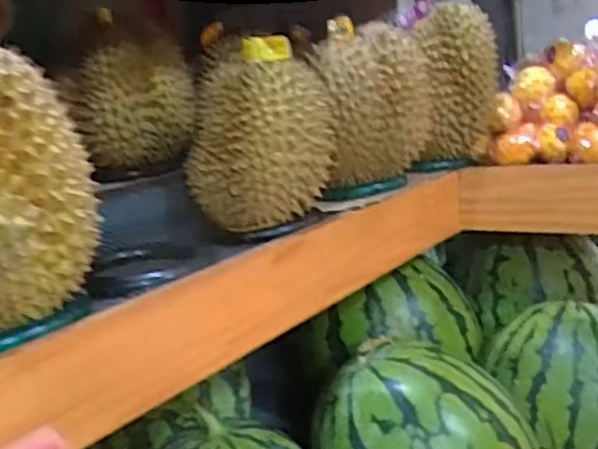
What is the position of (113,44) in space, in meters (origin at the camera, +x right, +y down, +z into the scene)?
(-0.240, -0.233, 0.887)

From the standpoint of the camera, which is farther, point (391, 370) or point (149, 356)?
point (391, 370)

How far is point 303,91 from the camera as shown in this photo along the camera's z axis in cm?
78.8

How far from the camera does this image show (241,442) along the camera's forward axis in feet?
2.53

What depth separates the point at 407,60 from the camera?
941 mm

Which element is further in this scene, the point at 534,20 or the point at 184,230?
the point at 534,20

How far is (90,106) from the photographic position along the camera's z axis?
0.89 meters

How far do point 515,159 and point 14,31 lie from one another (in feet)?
2.61

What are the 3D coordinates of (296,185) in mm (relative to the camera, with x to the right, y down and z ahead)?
(-3, -45, 807)

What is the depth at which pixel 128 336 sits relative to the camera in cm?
59.1

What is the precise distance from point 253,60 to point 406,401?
17.08 inches

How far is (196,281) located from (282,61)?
0.998 ft

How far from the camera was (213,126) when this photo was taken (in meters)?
0.79

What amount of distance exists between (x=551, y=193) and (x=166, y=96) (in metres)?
0.60

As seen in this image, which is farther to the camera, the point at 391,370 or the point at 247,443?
the point at 391,370

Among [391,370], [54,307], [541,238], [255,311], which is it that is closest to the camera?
[54,307]

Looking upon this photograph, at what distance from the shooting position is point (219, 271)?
26.97 inches

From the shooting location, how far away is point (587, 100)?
114.5 centimetres

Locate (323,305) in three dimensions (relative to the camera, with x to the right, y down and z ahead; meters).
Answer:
(0.030, 0.100, 0.861)

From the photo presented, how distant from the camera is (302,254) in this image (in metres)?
0.81

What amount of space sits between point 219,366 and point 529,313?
555 mm

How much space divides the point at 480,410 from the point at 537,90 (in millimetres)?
593

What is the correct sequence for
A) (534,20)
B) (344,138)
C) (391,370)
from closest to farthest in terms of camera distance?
1. (391,370)
2. (344,138)
3. (534,20)
